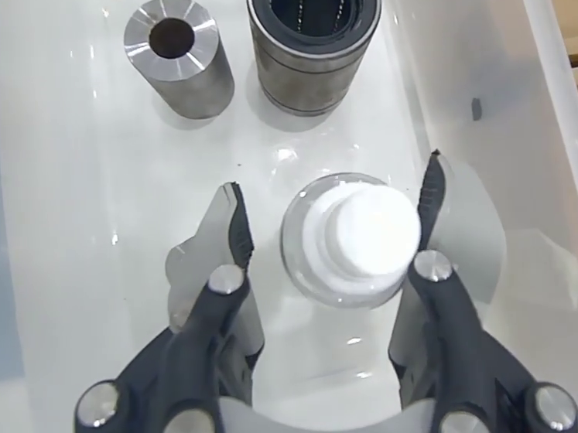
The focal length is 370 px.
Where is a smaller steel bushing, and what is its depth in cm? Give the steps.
Location: (176, 56)
Opposite edges: (151, 84), (217, 28)
Apparent size = √((217 - 151)² + (84 - 28)²) = 87 px
True size ≈ 3.5 cm
Distance from the camera = focal length × true size / apparent size = 370 × 3.5 / 87 = 14.9 cm
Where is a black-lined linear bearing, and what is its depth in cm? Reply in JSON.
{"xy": [312, 25], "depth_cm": 17.0}
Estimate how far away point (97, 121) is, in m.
0.19
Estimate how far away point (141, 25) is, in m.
0.15
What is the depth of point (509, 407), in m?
0.07
